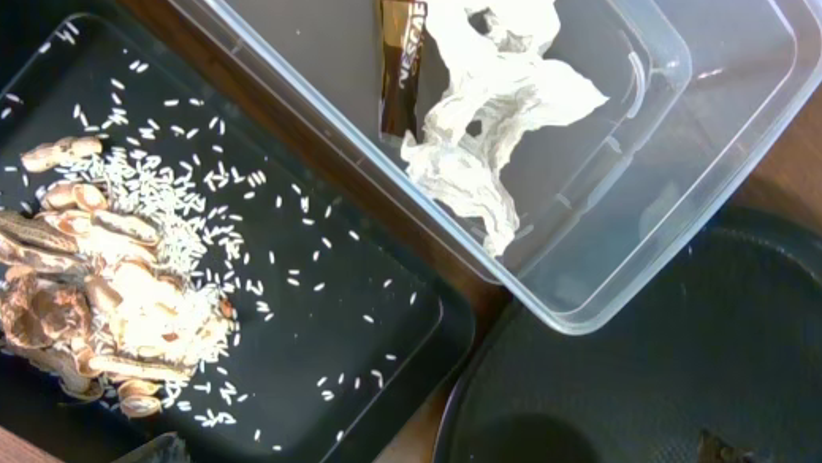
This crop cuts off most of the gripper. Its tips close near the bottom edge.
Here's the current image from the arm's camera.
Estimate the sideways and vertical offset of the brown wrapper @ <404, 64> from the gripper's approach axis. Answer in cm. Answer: 2.1 cm left; 5.5 cm up
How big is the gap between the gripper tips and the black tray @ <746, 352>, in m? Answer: About 0.348 m
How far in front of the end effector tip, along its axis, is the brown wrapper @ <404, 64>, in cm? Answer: About 20.1 cm
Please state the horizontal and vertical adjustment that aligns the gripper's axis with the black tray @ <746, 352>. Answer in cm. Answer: 21.5 cm right; 13.8 cm down
